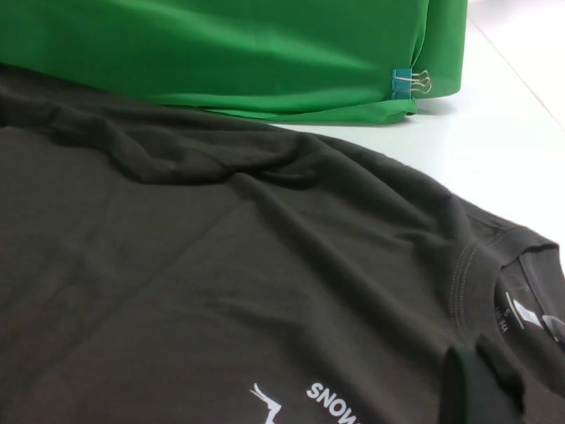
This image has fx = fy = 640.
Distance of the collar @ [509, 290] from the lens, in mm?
379 mm
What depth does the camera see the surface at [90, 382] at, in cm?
32.1 cm
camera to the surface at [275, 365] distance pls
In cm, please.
33.2 cm
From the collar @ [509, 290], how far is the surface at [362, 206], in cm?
12.8 cm
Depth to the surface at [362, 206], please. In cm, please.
46.6 cm
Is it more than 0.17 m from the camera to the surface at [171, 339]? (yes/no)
yes
